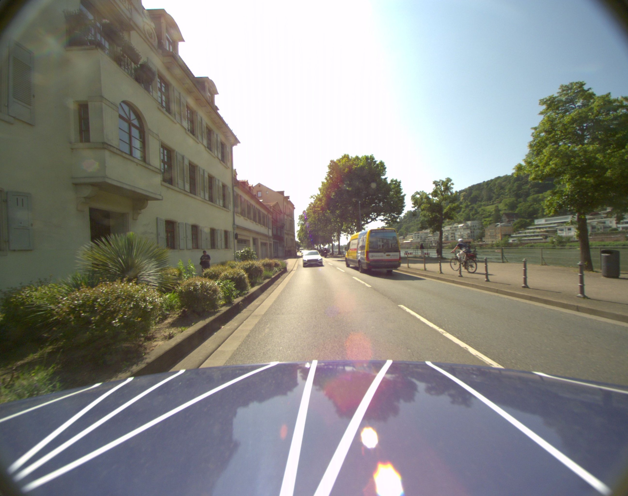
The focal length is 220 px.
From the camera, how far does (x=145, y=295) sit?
3.81 metres

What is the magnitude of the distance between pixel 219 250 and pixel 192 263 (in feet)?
11.4

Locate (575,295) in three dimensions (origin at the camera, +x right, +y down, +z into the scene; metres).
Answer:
(7.32, 1.27, 6.19)

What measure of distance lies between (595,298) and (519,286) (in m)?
1.98

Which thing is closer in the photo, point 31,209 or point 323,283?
point 31,209

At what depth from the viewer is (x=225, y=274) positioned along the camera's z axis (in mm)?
7675

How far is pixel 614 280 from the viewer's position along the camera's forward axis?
7808 millimetres

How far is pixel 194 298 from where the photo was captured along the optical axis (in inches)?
170

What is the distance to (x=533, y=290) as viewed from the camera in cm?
701

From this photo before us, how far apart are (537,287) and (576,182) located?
4.46 m

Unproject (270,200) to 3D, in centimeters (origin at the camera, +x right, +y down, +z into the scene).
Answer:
(-1058, -1157, 5155)

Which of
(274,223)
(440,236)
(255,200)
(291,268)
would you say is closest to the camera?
(291,268)

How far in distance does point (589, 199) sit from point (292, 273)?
48.4 ft

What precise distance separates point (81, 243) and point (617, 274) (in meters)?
20.2

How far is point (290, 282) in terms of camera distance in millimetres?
11267

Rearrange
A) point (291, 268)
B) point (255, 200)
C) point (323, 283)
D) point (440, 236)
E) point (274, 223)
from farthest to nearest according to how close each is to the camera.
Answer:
1. point (274, 223)
2. point (255, 200)
3. point (440, 236)
4. point (291, 268)
5. point (323, 283)

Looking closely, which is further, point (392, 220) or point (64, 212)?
point (392, 220)

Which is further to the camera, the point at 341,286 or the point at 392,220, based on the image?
the point at 392,220

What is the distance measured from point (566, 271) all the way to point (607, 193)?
4.08 m

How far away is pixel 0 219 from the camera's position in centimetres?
521

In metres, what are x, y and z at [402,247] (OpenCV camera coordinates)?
(4.63, -0.17, 11.77)

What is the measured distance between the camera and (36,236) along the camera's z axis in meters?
5.89

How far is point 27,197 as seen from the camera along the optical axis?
5707mm
